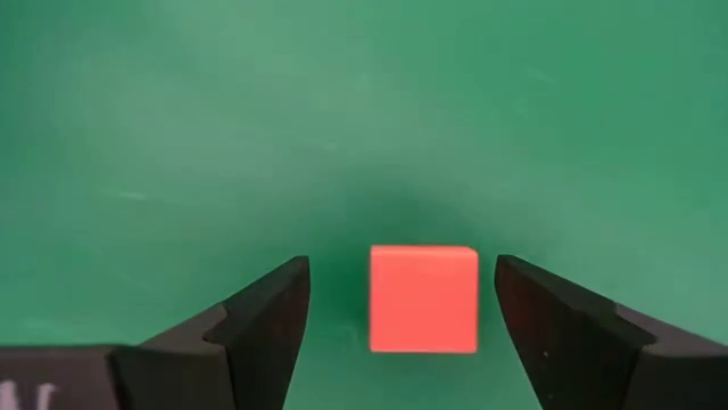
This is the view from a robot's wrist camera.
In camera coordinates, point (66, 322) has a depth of 5 in.
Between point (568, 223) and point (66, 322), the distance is 7 in.
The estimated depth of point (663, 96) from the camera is 5 in.
